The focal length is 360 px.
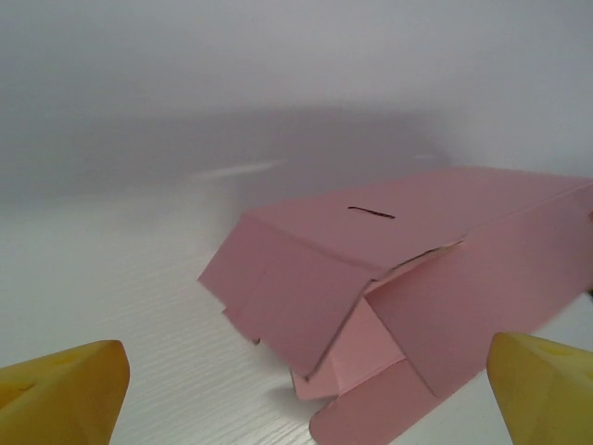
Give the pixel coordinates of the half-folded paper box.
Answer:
(417, 250)

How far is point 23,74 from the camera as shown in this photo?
0.198 m

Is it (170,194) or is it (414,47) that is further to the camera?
(414,47)

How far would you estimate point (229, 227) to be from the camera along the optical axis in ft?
0.774

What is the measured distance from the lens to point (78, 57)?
8.33 inches

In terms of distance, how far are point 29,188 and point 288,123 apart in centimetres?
16.6

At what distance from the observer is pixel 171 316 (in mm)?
212

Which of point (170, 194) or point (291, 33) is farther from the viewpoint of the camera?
point (291, 33)

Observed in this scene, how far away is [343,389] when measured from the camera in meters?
0.252

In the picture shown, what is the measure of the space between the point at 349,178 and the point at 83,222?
0.184m

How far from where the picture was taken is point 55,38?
0.208 m

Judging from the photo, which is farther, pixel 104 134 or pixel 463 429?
pixel 463 429

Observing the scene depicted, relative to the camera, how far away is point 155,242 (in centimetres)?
21.5

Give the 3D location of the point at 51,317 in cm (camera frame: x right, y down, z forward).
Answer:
(-12.6, 4.9, 18.7)

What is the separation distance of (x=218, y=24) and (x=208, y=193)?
12.2 cm

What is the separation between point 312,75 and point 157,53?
11.4cm

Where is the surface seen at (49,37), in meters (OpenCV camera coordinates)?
(-0.140, -0.106, 0.206)

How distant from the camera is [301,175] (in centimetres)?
26.5
